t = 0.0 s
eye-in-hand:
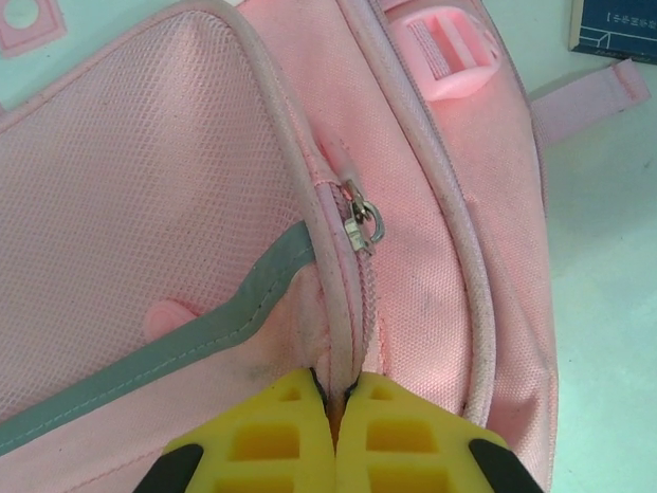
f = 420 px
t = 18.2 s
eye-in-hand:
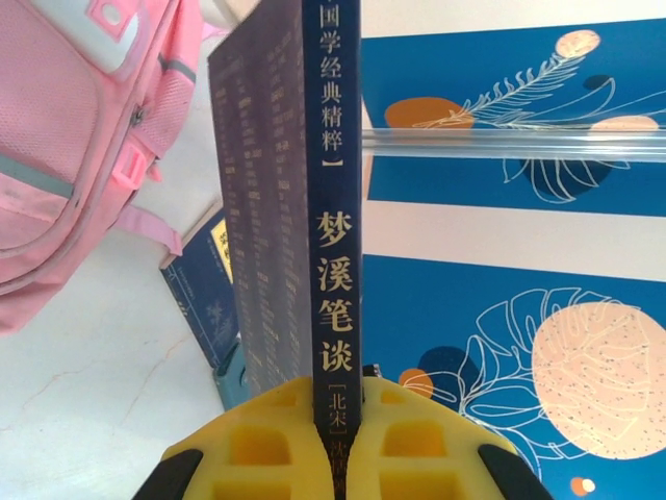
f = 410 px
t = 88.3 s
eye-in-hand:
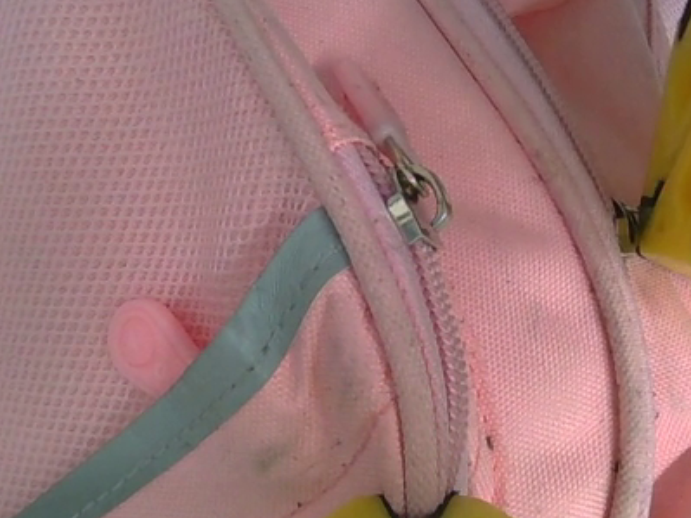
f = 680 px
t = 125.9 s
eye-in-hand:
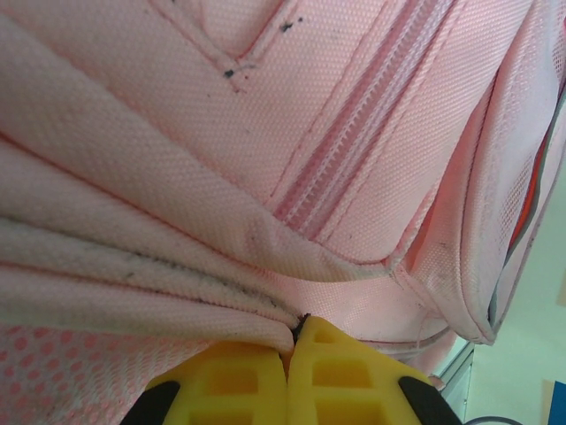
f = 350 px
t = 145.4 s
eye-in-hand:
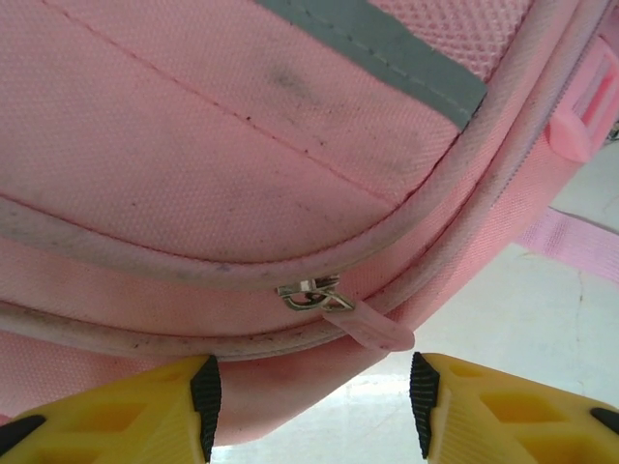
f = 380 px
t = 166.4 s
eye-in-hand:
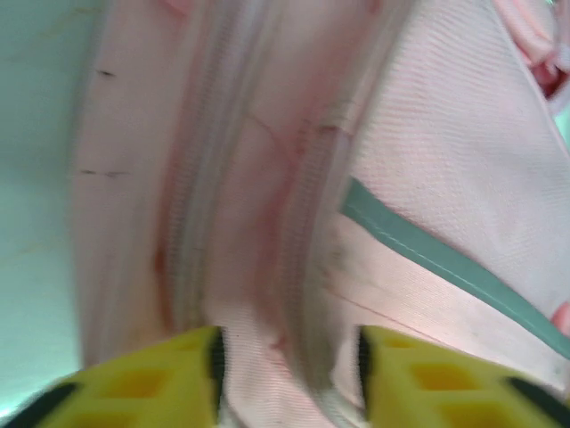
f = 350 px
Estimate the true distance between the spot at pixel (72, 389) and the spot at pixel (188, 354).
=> 2.1 centimetres
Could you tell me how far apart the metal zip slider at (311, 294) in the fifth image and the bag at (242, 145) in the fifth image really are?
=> About 3.6 centimetres.
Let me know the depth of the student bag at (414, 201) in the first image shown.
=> Somewhere near 11.8 centimetres.
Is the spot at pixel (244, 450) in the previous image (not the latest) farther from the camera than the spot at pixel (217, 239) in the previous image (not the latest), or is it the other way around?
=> The spot at pixel (244, 450) in the previous image (not the latest), I'd say.
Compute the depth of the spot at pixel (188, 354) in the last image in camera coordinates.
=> About 7.4 centimetres from the camera.
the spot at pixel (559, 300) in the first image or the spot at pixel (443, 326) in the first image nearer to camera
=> Going with the spot at pixel (443, 326) in the first image.
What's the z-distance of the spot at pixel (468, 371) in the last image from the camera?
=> I'd say 6.6 centimetres.
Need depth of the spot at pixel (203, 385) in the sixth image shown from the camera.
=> Maybe 7.1 centimetres.
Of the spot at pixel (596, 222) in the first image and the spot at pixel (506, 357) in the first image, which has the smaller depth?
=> The spot at pixel (506, 357) in the first image is the nearer one.
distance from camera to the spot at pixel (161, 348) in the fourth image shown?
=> 8.2 centimetres from the camera.
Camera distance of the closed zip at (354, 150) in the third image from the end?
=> Looks like 8.2 centimetres.
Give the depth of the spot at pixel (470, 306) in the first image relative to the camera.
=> About 11.5 centimetres from the camera.
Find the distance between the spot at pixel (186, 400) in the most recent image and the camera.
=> Its depth is about 6.2 centimetres.
